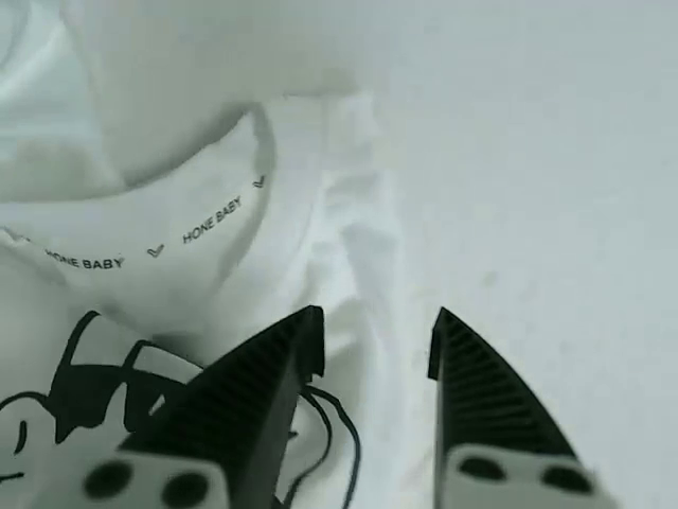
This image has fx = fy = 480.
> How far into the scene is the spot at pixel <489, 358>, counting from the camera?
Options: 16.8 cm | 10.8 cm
10.8 cm
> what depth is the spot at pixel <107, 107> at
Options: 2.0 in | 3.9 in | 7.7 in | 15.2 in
7.7 in
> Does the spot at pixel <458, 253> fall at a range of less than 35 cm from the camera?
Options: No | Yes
Yes
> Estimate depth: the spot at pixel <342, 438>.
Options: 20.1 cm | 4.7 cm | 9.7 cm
20.1 cm
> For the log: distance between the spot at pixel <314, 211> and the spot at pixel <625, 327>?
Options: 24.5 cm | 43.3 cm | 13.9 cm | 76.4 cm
13.9 cm
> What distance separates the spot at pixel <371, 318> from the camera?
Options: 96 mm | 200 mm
200 mm
